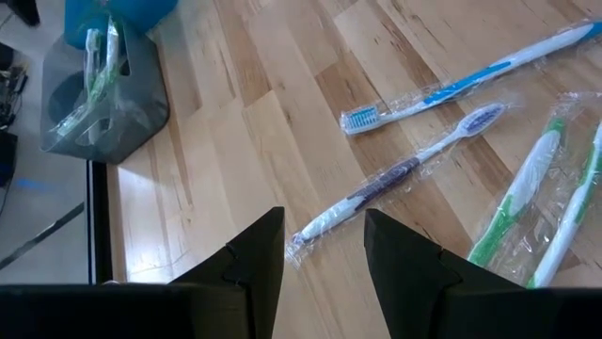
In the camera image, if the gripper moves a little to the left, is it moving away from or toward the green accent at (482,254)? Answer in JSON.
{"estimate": "away from"}

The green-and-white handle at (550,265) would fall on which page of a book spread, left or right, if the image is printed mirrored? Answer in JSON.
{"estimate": "left"}

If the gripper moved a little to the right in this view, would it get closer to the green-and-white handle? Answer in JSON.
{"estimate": "yes"}

